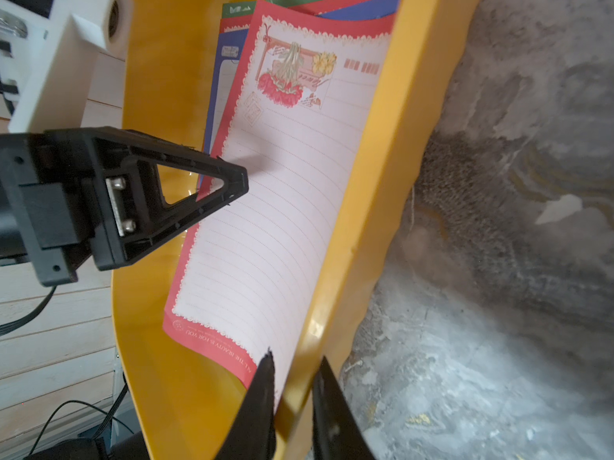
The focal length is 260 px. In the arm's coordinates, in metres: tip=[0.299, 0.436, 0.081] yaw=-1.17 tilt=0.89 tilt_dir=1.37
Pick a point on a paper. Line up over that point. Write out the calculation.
Paper: pixel (308, 69)
Going straight down, the gripper lands at: (380, 326)
Error right in the image: about -0.041 m
Error up in the image: about 0.136 m
Image right, in the arm's axes = (cos(yaw), sin(yaw)) = (cos(-1.17), sin(-1.17)) = (0.390, -0.921)
Image up, in the arm's axes = (-sin(yaw), cos(yaw)) = (0.921, 0.390)
Move = error right * image right + error up * image up = -0.041 * (0.390, -0.921) + 0.136 * (0.921, 0.390) = (0.109, 0.091) m
Target = tip + move = (0.299, 0.436) + (0.109, 0.091) = (0.408, 0.527) m
Length of the move = sqrt(0.109^2 + 0.091^2) = 0.142 m
Lined up before the move (within 0.02 m)? 0.142 >= 0.02, so no
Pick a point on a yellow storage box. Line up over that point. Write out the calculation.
Yellow storage box: pixel (188, 394)
Going straight down, the gripper lands at: (380, 326)
Error right in the image: about -0.151 m
Error up in the image: about -0.086 m
Image right, in the arm's axes = (cos(yaw), sin(yaw)) = (cos(-1.17), sin(-1.17)) = (0.390, -0.921)
Image up, in the arm's axes = (-sin(yaw), cos(yaw)) = (0.921, 0.390)
Move = error right * image right + error up * image up = -0.151 * (0.390, -0.921) + (-0.086) * (0.921, 0.390) = (-0.138, 0.106) m
Target = tip + move = (0.299, 0.436) + (-0.138, 0.106) = (0.161, 0.542) m
Length of the move = sqrt((-0.138)^2 + 0.106^2) = 0.174 m
Lined up before the move (within 0.02 m)? 0.174 >= 0.02, so no
